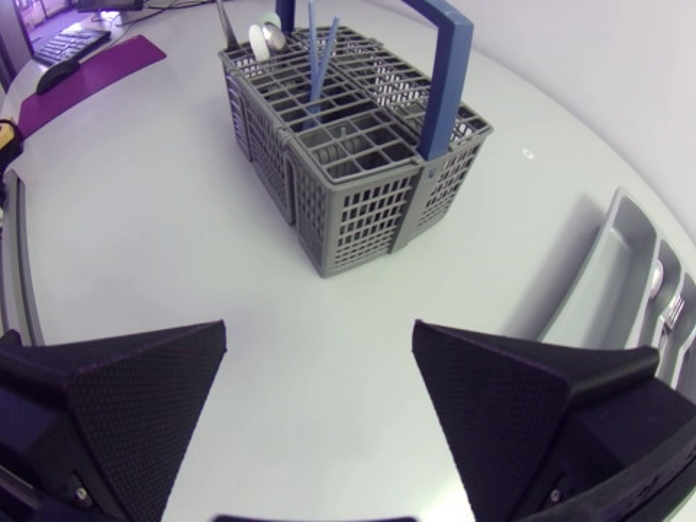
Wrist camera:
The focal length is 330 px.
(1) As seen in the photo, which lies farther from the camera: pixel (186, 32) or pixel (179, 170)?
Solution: pixel (186, 32)
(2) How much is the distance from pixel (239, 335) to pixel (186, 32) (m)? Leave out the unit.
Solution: 0.697
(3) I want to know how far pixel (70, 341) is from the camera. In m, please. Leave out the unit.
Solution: 0.217
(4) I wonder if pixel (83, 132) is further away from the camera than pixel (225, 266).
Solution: yes
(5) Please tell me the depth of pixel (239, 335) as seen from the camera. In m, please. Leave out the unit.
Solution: 0.247
